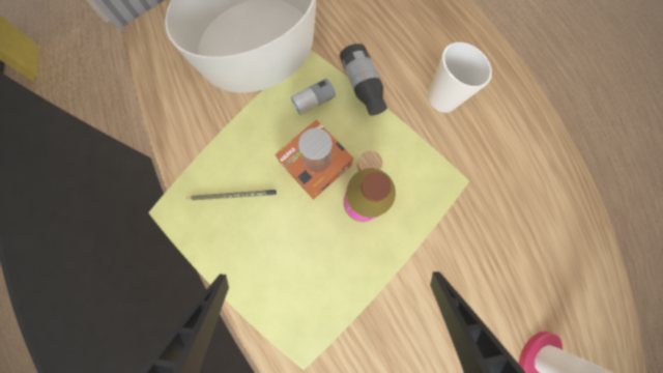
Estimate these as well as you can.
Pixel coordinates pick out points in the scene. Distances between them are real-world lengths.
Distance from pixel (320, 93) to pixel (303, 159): 12.3cm
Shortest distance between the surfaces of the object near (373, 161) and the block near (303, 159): 0.8cm
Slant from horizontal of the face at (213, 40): 0°
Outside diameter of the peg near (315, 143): 3.7cm
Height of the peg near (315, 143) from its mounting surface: 6.3cm
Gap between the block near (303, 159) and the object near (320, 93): 2.9cm
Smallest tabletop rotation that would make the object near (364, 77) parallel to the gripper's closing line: 72°
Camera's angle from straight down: 10°
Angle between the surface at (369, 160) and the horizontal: 0°
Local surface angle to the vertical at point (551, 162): 90°
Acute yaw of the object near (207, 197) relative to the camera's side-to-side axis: 4°
